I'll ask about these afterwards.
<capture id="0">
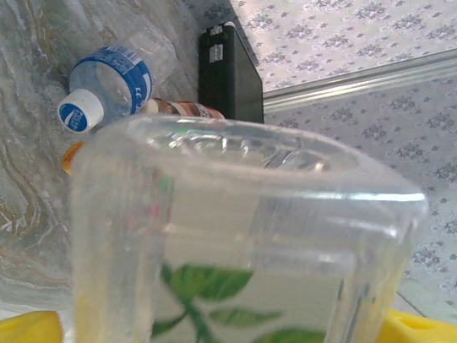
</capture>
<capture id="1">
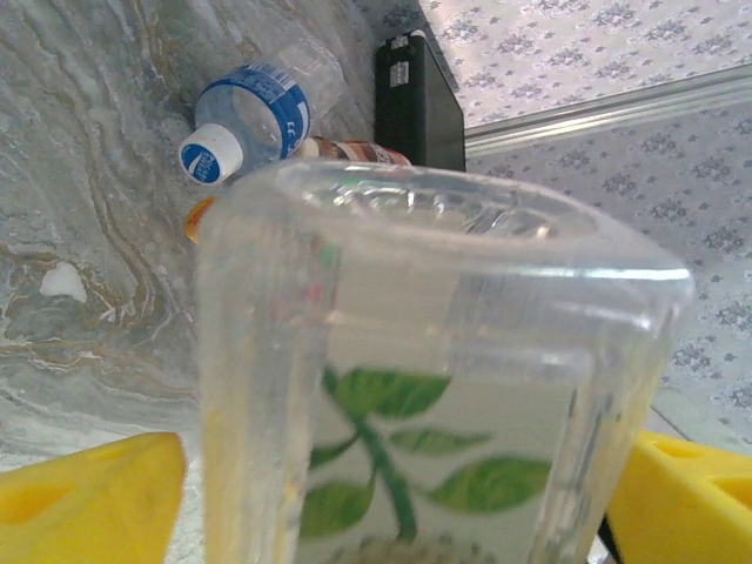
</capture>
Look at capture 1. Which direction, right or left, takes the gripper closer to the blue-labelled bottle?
left
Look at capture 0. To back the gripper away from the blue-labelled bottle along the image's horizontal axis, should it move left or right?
right
